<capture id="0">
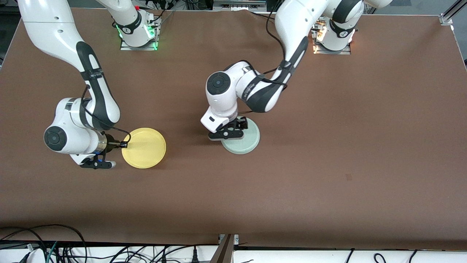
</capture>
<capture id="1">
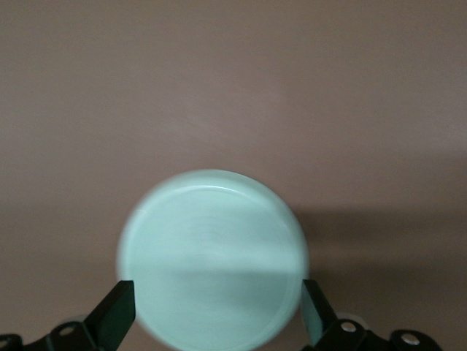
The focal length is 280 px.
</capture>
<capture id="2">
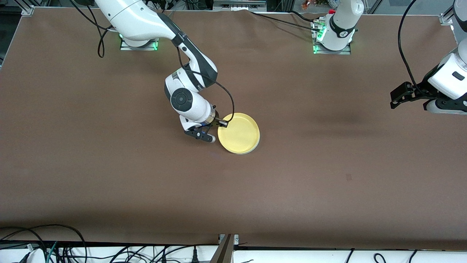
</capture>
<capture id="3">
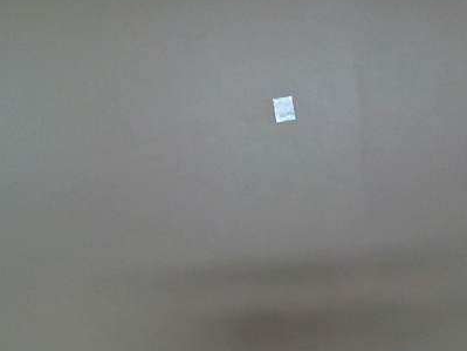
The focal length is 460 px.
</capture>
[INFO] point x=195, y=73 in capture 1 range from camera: 262 mm
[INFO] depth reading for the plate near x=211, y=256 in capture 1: 251 mm
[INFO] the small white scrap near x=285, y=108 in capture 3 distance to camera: 558 mm
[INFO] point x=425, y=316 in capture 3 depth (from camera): 543 mm
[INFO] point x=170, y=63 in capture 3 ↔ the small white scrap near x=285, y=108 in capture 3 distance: 152 mm
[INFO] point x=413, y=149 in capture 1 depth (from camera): 245 mm
